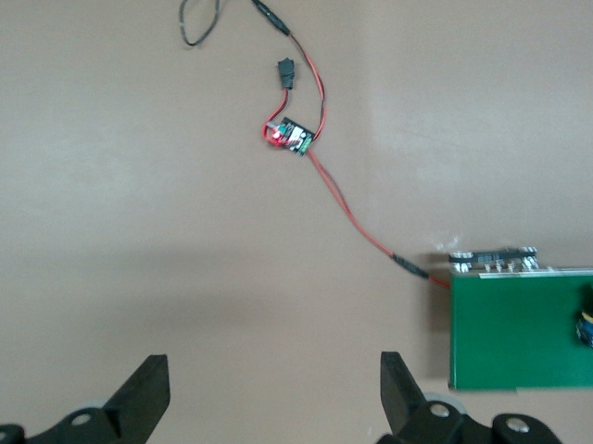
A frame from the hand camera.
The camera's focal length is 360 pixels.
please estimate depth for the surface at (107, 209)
51.5 centimetres
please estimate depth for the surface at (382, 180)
50.2 centimetres
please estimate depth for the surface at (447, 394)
52.7 centimetres
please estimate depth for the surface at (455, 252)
50.7 centimetres
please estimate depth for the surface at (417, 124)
49.4 centimetres
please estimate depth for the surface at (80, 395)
54.2 centimetres
